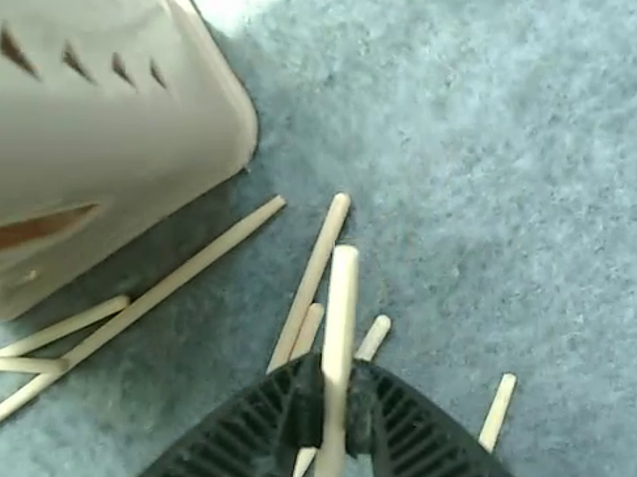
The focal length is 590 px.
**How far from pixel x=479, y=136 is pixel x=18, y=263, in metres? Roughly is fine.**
About 0.14m

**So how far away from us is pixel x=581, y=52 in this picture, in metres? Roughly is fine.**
About 0.17m

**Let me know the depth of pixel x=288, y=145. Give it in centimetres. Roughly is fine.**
About 20cm

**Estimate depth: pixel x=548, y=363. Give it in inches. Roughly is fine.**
About 7in

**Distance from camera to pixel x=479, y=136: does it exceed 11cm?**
Yes

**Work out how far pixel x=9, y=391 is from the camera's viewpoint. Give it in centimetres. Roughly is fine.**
About 25cm

